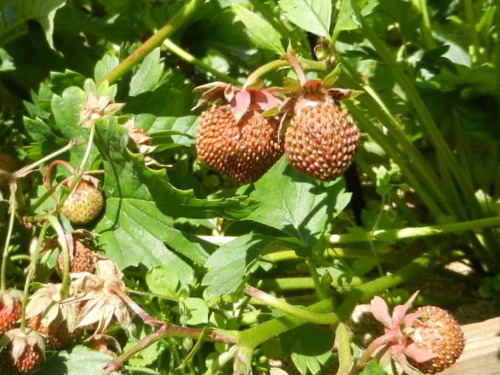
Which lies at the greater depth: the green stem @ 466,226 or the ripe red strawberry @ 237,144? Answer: green stem
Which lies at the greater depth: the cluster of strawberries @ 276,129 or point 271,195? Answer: point 271,195
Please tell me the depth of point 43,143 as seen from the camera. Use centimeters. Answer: 36.9
